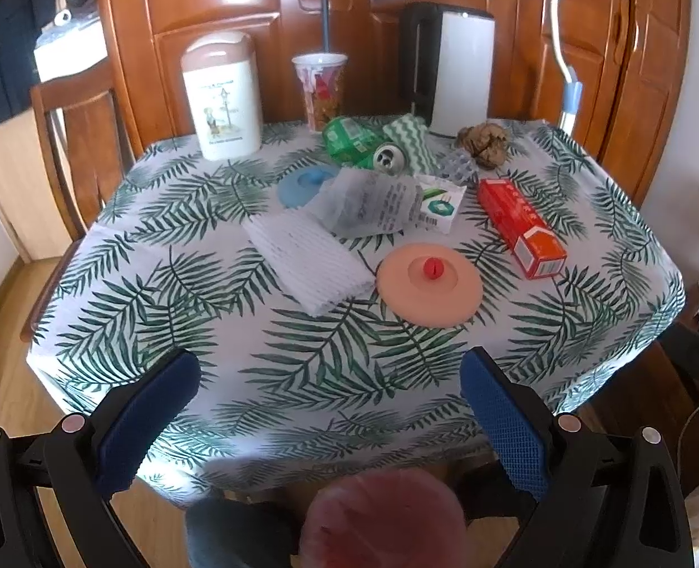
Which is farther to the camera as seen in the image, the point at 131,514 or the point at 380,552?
the point at 131,514

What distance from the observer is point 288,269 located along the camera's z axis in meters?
0.293

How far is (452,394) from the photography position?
0.323 meters

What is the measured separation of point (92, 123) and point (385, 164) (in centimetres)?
81.7

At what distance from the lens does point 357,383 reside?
0.269 metres

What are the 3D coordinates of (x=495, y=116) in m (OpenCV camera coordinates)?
(0.329, -0.358, 0.640)

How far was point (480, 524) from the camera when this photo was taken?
71.1cm

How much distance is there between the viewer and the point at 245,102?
0.417 m

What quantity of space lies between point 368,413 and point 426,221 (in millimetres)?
205

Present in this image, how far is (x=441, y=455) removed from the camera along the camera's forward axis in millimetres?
557

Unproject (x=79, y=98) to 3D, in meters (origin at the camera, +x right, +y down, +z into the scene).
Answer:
(-0.722, -0.493, 0.605)

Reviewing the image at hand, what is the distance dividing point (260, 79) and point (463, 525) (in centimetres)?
89.4

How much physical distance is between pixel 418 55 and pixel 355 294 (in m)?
0.398

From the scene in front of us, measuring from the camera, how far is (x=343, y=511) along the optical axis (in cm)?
59.9

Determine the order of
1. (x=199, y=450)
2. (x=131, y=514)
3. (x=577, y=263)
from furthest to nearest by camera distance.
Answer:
(x=131, y=514) → (x=199, y=450) → (x=577, y=263)

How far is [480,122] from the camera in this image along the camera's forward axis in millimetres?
515

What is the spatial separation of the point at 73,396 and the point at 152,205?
0.266 meters

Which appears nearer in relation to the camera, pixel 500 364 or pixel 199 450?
pixel 500 364

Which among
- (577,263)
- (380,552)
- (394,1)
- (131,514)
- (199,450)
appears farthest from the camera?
(131,514)

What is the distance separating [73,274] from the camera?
0.303 m

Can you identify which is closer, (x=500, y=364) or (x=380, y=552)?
(x=500, y=364)

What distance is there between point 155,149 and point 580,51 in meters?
0.958

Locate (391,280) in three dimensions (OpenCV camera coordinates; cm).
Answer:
(3.6, -0.3, 29.5)
